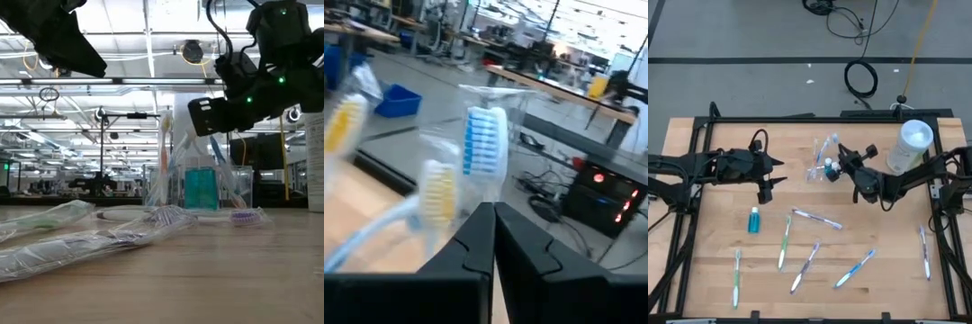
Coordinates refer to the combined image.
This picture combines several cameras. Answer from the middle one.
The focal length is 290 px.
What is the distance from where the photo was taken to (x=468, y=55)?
5450 mm

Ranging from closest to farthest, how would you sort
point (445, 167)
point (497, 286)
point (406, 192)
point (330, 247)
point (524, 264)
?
1. point (524, 264)
2. point (445, 167)
3. point (330, 247)
4. point (497, 286)
5. point (406, 192)

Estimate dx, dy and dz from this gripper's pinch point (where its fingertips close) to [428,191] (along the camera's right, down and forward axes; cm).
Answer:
(-2.8, -0.6, 2.0)

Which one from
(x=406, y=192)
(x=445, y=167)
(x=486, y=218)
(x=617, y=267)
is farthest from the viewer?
(x=617, y=267)

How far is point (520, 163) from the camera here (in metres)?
2.885

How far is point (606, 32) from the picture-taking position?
173.48 inches

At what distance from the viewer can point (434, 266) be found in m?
0.060

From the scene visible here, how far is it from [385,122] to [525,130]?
1.336 metres

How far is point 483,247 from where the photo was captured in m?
0.068

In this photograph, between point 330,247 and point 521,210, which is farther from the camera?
point 521,210

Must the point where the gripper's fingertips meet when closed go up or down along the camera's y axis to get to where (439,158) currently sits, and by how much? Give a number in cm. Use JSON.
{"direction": "up", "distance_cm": 2.1}

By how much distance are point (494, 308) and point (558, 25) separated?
5.006 metres

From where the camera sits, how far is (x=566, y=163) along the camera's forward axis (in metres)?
2.613

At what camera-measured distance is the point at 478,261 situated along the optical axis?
6.2 centimetres

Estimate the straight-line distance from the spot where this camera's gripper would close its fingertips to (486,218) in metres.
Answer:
0.022

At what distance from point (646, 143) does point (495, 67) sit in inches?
137.92

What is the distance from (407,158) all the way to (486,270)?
7.398ft

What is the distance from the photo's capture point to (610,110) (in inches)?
87.52

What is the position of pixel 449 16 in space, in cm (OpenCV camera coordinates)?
(-66.7, -263.6, 520.7)

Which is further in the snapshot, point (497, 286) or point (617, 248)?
point (617, 248)

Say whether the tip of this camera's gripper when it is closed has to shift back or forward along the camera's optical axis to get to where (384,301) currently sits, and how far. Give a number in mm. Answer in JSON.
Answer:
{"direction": "back", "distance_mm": 76}

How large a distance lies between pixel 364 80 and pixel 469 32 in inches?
218.31

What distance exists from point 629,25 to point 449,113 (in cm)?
292.5

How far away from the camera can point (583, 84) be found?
2.524 m

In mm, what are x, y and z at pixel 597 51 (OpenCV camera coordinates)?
(1681, -1664, 4497)

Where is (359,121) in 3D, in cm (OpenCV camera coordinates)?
(-6.1, -2.0, 13.5)

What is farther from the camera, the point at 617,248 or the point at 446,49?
the point at 446,49
